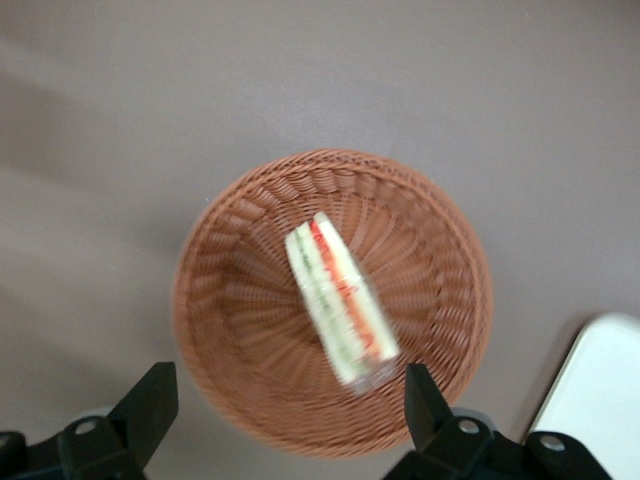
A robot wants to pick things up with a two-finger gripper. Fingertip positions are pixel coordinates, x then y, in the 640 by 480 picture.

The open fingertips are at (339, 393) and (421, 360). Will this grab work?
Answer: No

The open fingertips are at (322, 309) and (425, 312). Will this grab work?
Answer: No

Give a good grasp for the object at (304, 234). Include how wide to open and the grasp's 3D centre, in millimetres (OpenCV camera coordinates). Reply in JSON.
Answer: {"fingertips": [[311, 331], [378, 288]], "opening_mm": 65, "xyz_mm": [18, 52, 312]}

